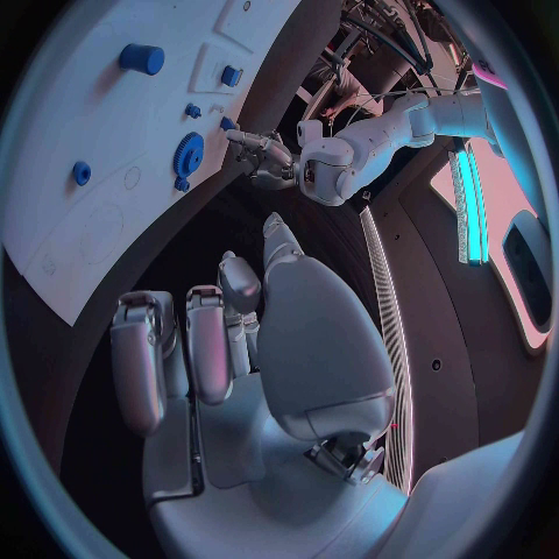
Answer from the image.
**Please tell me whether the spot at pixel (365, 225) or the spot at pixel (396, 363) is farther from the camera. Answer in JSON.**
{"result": "spot at pixel (365, 225)"}

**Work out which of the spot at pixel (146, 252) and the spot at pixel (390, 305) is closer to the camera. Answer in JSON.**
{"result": "spot at pixel (146, 252)"}

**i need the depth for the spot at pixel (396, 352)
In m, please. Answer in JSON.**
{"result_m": 1.02}

